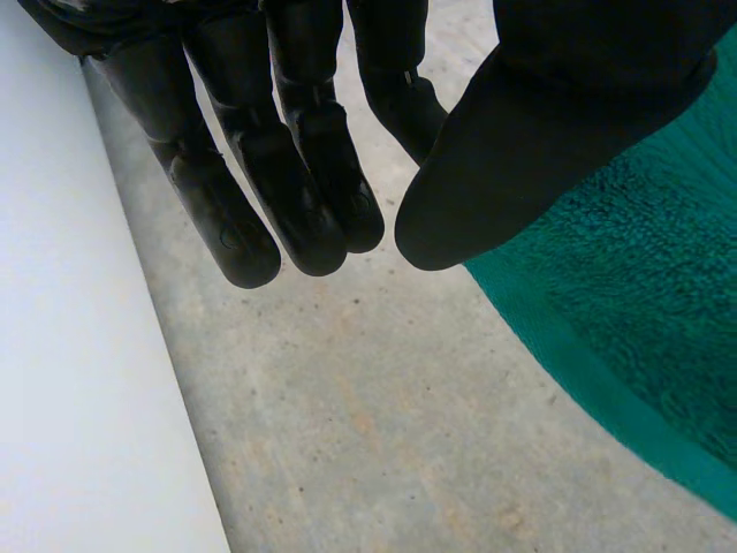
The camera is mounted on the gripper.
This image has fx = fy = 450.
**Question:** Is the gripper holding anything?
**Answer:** No, it's empty

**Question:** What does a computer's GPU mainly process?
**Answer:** Graphics

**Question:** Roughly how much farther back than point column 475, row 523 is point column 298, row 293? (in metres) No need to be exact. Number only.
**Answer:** 0.18

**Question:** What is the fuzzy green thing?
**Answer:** A towel

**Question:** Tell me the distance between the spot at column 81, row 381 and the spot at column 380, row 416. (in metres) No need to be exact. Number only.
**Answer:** 0.34

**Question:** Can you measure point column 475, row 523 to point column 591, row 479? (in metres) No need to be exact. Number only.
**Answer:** 0.14

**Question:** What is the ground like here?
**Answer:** It's a bare, speckled grey surface that looks like concrete.

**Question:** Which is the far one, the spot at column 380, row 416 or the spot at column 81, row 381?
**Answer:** spot at column 380, row 416

